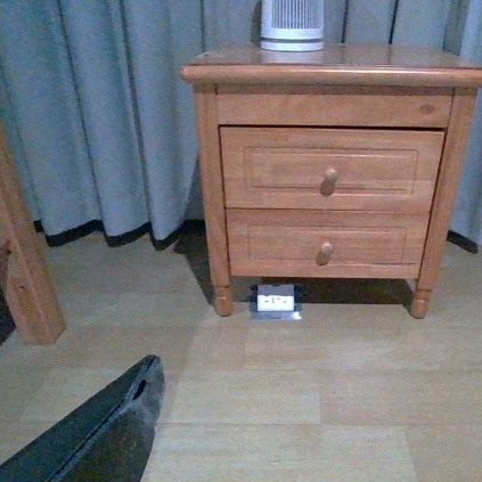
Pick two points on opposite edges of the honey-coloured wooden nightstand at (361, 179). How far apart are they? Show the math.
Actual size ≈ 43.7 cm
Edges: (202, 178), (457, 181)
Apparent size = √((457 - 202)² + (181 - 178)²) = 255 px
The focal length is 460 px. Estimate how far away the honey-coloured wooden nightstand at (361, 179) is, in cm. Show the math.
Depth = focal length × actual size / apparent size = 460 × 43.7 / 255 = 78.8 cm
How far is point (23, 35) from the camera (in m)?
0.889
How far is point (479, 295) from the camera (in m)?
1.060
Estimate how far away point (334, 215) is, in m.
0.815
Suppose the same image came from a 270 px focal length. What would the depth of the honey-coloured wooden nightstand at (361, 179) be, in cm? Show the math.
Depth = focal length × actual size / apparent size = 270 × 43.7 / 255 = 46.3 cm
